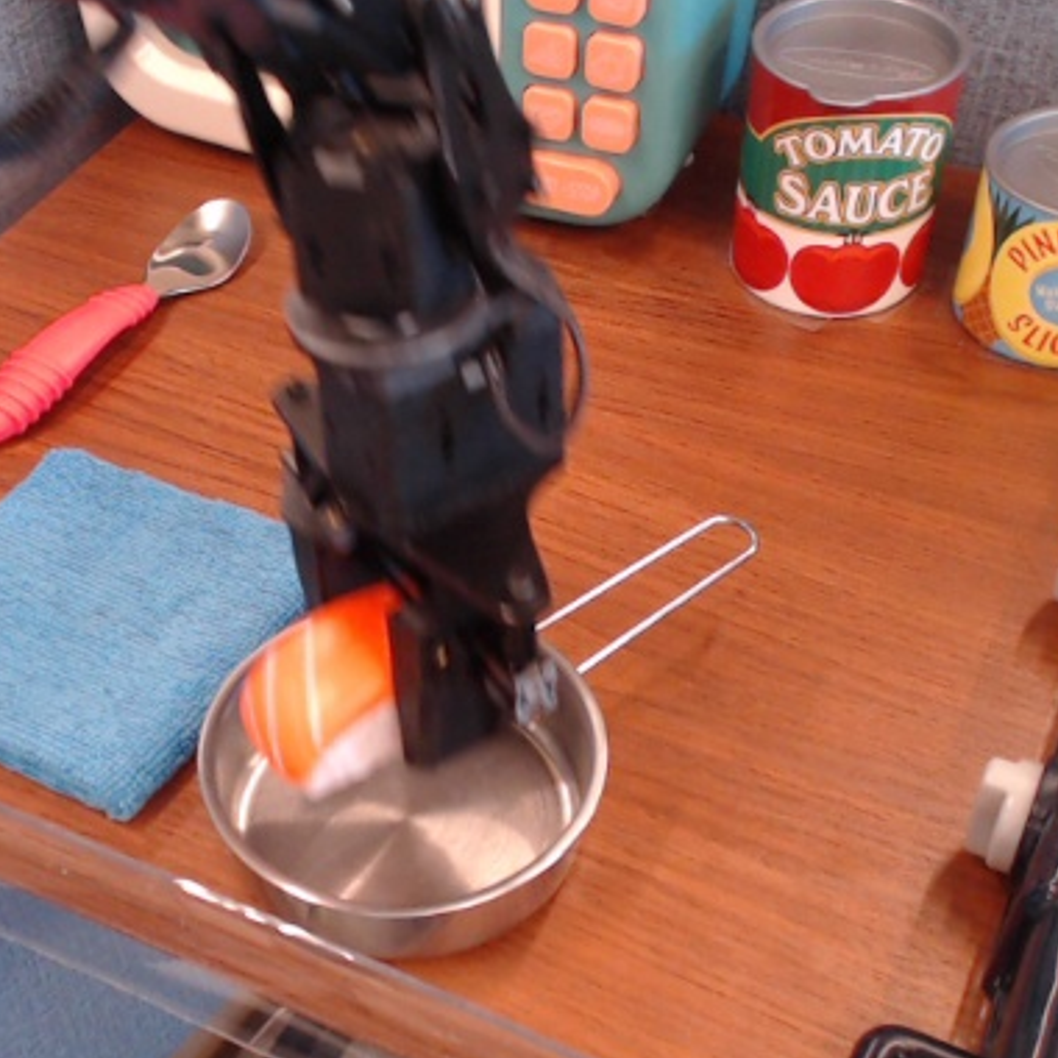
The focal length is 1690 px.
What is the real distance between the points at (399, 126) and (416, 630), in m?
0.101
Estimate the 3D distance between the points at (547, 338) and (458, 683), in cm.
7.5
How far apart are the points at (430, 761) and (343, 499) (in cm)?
6.3
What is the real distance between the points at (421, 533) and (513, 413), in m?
0.032
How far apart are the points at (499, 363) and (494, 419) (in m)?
0.013
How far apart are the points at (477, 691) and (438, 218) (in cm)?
11.0
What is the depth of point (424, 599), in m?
0.354
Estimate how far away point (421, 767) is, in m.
0.381
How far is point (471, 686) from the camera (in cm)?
37.7
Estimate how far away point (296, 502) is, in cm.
38.6
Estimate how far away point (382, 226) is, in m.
0.313
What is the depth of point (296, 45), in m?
0.278
